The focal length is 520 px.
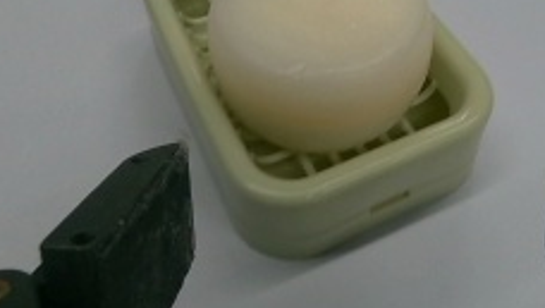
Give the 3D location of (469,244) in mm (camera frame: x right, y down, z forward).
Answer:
(62, 28, 158)

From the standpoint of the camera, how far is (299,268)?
0.157m

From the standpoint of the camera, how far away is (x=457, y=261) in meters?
0.155

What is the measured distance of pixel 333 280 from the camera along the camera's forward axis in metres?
0.155

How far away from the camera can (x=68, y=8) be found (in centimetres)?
22.7

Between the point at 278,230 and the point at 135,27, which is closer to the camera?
the point at 278,230

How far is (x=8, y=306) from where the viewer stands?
6.4 cm

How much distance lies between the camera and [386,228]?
6.40 inches

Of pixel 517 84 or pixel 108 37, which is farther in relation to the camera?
pixel 108 37

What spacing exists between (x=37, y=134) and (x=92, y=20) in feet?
0.193

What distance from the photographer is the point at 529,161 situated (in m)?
0.173

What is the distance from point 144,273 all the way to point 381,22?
9.5 cm

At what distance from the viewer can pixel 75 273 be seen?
0.221 ft

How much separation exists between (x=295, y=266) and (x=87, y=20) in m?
0.139

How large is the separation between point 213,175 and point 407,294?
0.225ft

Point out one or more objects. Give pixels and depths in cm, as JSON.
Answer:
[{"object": "soap dish", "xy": [328, 187], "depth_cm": 13.8}]

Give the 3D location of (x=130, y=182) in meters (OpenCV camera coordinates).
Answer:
(-0.022, 0.004, 0.083)

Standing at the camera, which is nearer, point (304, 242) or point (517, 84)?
point (304, 242)
